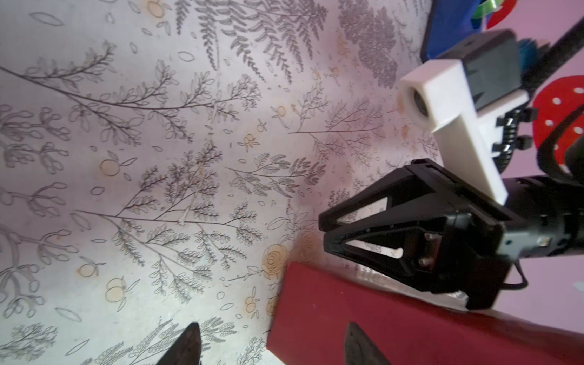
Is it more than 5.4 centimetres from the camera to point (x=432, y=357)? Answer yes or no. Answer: Yes.
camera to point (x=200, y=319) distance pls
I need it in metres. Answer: 0.162 metres.
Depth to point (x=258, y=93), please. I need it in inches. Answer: 7.7 inches.
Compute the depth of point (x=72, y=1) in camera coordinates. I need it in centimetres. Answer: 11.9 centimetres.
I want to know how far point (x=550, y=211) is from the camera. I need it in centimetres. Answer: 16.5 centimetres.
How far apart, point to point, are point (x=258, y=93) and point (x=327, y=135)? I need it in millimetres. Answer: 88 millimetres.
